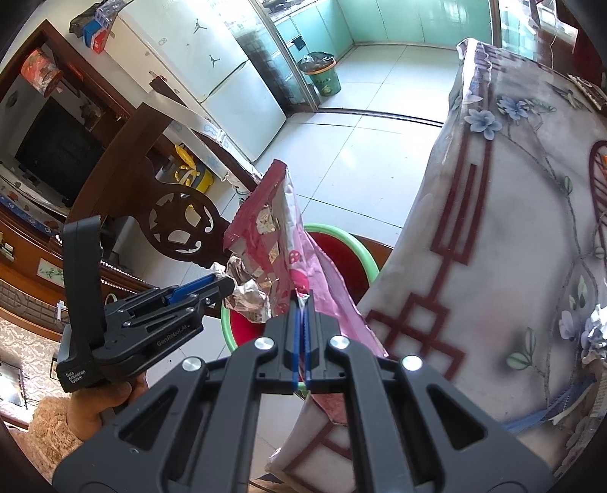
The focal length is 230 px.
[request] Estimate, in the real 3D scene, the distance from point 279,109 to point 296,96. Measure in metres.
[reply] Close to 0.174 m.
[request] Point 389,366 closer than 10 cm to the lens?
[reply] yes
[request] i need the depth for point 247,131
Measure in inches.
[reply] 56.8 in, roughly.
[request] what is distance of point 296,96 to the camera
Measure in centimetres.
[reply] About 155.8 cm.
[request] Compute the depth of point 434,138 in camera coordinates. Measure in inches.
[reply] I'd say 42.6 in.
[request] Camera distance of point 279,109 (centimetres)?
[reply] Its depth is about 157.1 cm.
